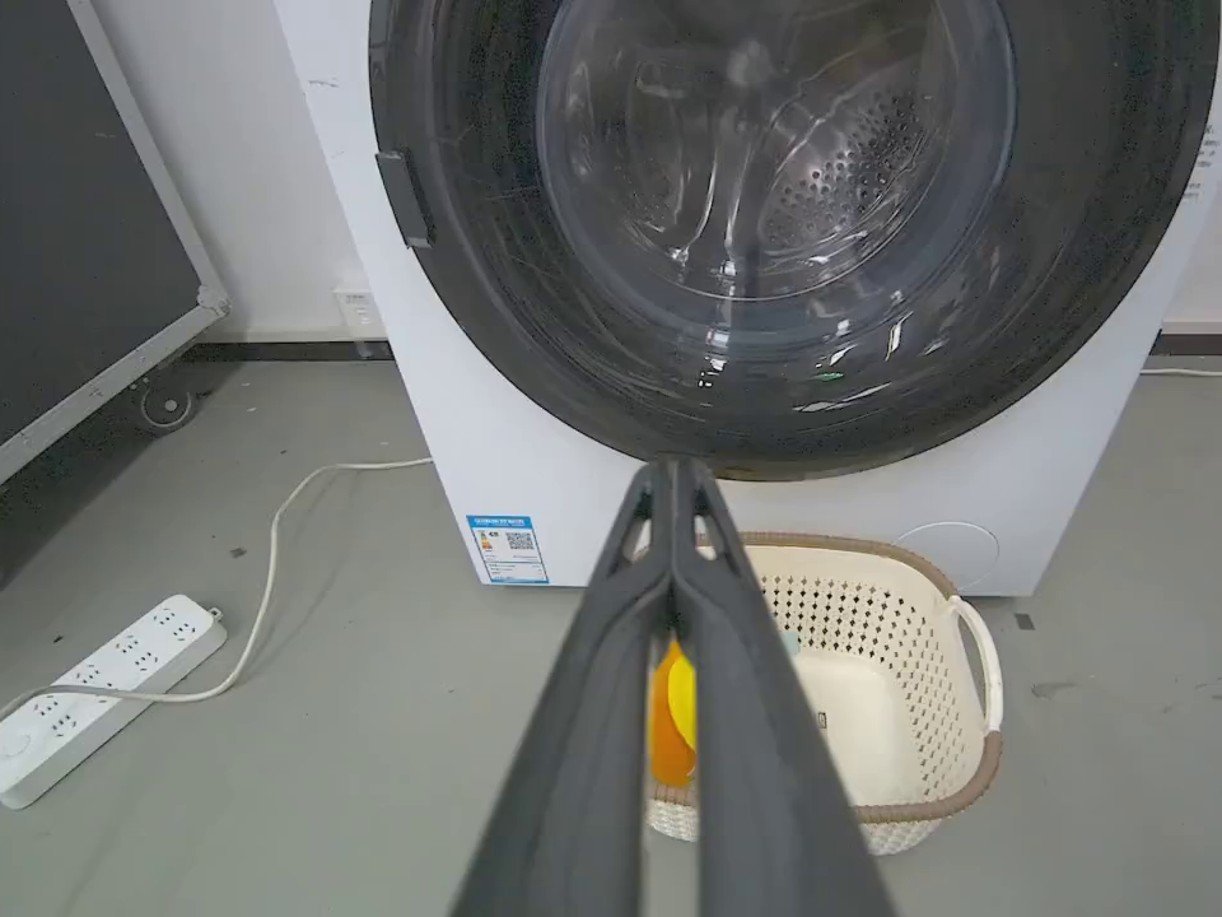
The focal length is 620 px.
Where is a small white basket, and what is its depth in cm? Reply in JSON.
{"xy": [867, 603], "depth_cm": 59.4}
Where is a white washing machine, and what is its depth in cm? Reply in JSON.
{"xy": [777, 237], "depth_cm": 47.3}
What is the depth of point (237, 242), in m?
1.070
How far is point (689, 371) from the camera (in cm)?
49.0
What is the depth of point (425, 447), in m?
0.979
